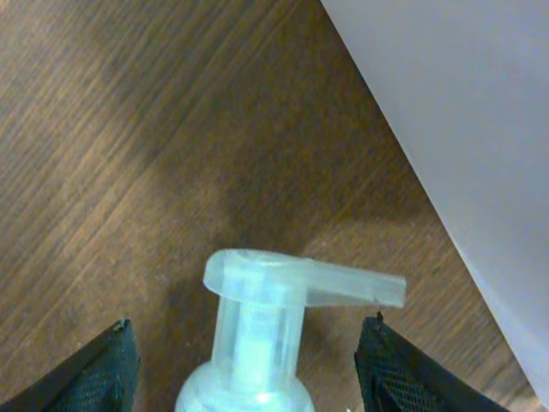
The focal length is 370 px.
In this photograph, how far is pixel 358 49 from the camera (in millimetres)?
132

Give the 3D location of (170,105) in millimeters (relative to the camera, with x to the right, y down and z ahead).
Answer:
(-41, -39, 143)

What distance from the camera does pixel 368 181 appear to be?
0.13m

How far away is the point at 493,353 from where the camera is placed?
0.13 m

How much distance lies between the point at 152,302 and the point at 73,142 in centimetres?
7.4

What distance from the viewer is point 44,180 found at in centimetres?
15.1

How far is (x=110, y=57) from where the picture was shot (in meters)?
0.15

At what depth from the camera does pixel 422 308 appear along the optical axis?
12.9 cm

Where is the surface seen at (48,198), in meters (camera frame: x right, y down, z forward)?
(-0.095, -0.003, 0.150)

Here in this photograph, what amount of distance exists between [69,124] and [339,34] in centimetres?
11.3

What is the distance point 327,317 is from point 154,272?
0.222 feet

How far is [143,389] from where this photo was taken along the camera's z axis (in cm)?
14.3

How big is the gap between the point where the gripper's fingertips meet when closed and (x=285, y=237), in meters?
0.05

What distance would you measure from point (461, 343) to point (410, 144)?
0.225ft

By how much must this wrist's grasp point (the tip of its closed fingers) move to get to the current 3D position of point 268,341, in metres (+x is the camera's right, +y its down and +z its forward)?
(0.005, 0.005, 0.010)

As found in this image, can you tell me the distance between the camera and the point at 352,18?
132mm

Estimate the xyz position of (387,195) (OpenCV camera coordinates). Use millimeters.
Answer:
(38, -4, 131)

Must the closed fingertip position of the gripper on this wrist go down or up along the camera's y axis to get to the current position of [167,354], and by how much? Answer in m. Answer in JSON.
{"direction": "down", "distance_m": 0.024}

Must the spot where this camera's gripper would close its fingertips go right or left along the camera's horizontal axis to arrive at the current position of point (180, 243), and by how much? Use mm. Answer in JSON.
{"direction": "left", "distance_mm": 29}

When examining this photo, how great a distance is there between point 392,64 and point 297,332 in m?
0.10

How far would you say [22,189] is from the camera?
0.15 m

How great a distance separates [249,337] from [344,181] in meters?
0.06
